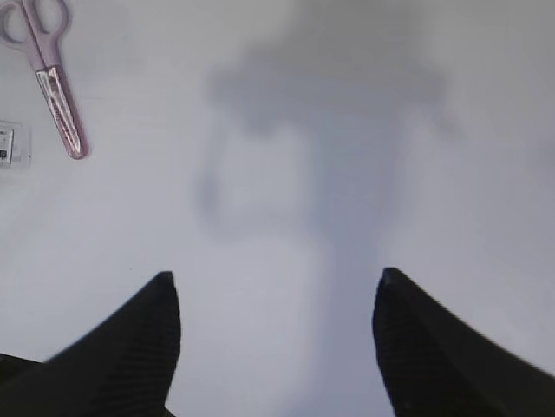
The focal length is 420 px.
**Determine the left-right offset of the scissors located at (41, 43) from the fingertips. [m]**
Looks like 0.166 m left.

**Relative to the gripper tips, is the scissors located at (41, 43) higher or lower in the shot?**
The scissors located at (41, 43) is higher in the shot.

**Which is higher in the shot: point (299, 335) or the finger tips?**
The finger tips are higher in the shot.

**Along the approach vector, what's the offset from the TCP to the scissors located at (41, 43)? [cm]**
About 23.5 cm, forward only.

